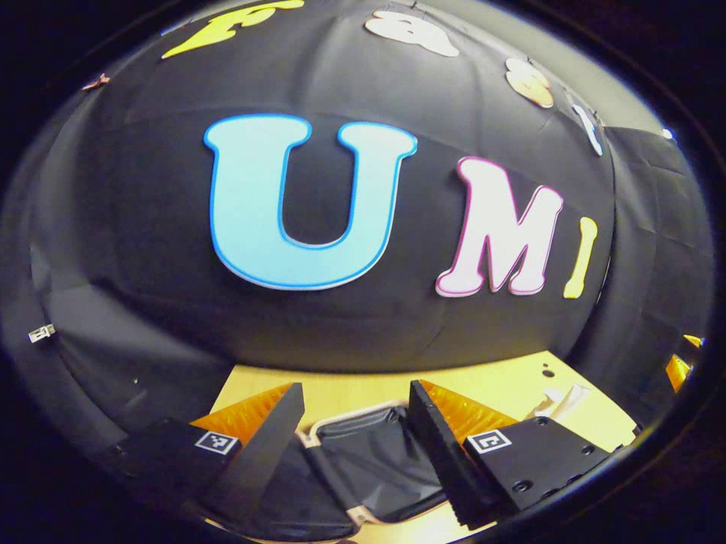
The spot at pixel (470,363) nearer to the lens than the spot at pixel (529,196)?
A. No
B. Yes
A.
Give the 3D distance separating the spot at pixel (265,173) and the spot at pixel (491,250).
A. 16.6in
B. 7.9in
A.
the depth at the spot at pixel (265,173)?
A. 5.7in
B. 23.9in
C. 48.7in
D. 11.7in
D.
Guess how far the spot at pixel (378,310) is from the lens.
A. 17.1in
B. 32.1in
A.
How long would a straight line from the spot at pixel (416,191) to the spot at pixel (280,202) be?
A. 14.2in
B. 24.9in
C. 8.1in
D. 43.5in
C.
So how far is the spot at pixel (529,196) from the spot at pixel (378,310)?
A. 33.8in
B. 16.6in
B.
